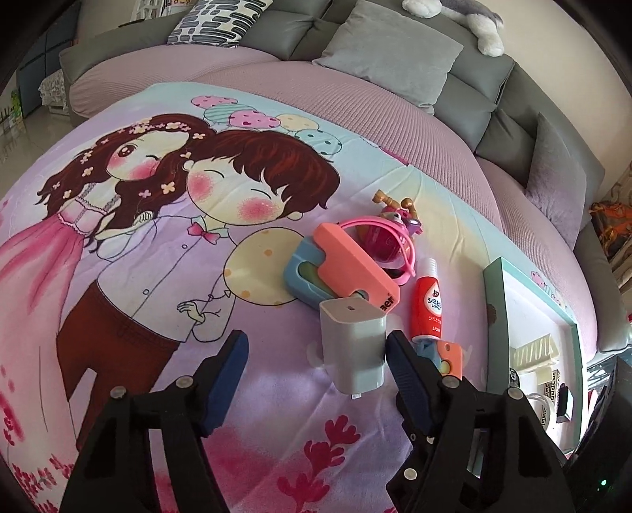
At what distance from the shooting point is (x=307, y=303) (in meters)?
0.156

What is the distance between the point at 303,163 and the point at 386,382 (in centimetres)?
20.7

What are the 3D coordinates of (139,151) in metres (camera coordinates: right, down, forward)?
(-0.174, -0.119, 0.171)

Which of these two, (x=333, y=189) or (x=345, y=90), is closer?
(x=333, y=189)

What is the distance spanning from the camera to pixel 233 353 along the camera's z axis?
96 millimetres

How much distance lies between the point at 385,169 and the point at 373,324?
0.229m

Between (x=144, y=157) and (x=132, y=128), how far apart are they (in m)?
0.073

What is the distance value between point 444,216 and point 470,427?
26.4cm

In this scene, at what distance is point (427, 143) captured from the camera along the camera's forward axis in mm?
399

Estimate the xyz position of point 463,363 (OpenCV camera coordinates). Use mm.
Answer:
(128, 79, 170)

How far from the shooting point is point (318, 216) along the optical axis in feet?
0.642

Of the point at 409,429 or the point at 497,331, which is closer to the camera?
the point at 409,429

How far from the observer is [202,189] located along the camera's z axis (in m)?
0.176

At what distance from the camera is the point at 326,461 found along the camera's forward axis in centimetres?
10.9

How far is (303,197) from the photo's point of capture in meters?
0.201

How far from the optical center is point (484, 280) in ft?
0.758

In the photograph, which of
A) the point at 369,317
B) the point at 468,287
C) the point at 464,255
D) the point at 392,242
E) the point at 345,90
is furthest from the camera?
the point at 345,90

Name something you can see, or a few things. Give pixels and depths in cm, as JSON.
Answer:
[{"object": "fuzzy blanket", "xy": [118, 256], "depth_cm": 13.0}, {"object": "smooth white boxy charger", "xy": [352, 351], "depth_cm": 10.8}]
